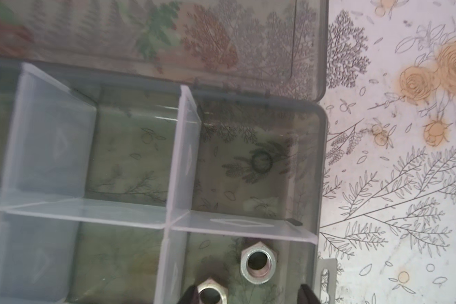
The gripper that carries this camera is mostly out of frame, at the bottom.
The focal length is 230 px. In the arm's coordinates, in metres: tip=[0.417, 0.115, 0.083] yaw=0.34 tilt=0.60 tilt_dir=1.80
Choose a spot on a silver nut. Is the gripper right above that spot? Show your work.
Silver nut: at (258, 256)
Going straight down, the gripper lands at: (243, 266)
Error right in the picture ≈ 0.010 m
Error up in the picture ≈ 0.003 m
Picture right, in the arm's axes = (cos(yaw), sin(yaw)) = (cos(0.34), sin(0.34)) = (0.943, 0.333)
Picture up, in the arm's axes = (-sin(yaw), cos(yaw)) = (-0.333, 0.943)
Move = error right · picture right + error up · picture up = 0.010 · (0.943, 0.333) + 0.003 · (-0.333, 0.943) = (0.008, 0.006) m
New position = tip + move = (0.417, 0.115) + (0.008, 0.006) = (0.425, 0.121) m
Length of the move = √(0.008² + 0.006²) = 0.010 m
Lined up (within 0.02 m)? 0.010 < 0.02, so yes
